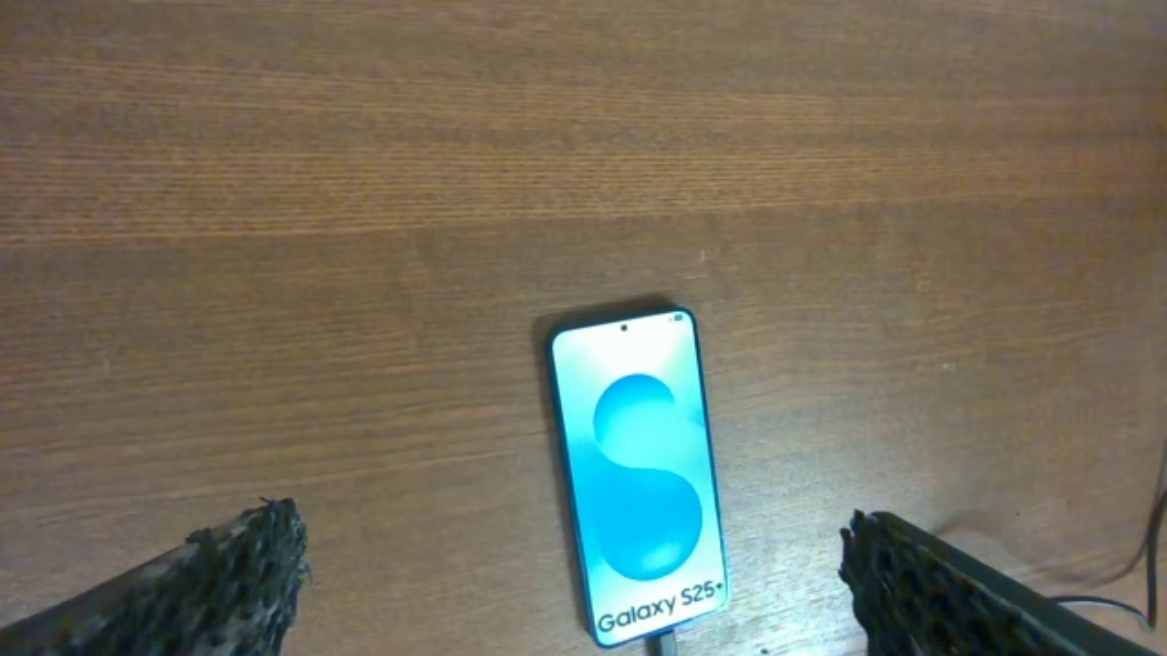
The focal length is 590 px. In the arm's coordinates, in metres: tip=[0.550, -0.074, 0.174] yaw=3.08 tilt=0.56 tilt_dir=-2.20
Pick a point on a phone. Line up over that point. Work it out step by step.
Phone: at (626, 361)
Spot straight below the gripper: (453, 405)
Error right in the image ≈ 0.079 m
Error up in the image ≈ 0.020 m
Image right, in the arm's axes = (cos(yaw), sin(yaw)) = (cos(3.08), sin(3.08)) = (-0.998, 0.062)
Image up, in the arm's axes = (-sin(yaw), cos(yaw)) = (-0.062, -0.998)
Move = error right × image right + error up × image up = 0.079 × (-0.998, 0.062) + 0.020 × (-0.062, -0.998) = (-0.080, -0.015) m
Target = tip + move = (0.550, -0.074) + (-0.080, -0.015) = (0.470, -0.089) m
Distance to move = √((-0.080)² + (-0.015)²) = 0.081 m
Already lined up (within 0.02 m)? 0.081 ≥ 0.02, so no
